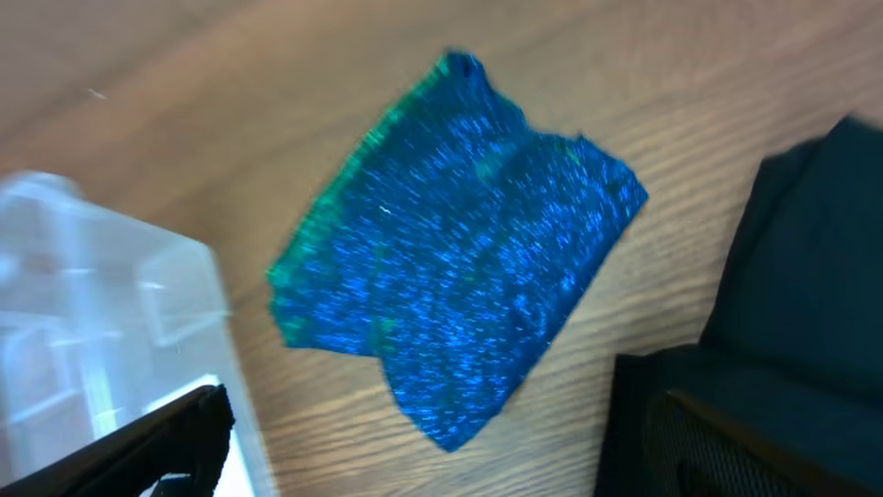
Prompt: Find the left/right offset of the black cloth seen at column 782, row 365 relative to the tips of the gripper.
Options: 8.2 in to the right | 8.2 in to the left
Response: 8.2 in to the right

Prompt: From the fingertips, how far forward (along the gripper axis) is the black cloth seen at column 782, row 365?
Options: 10.8 in | 2.9 in | 5.6 in
Response: 5.6 in

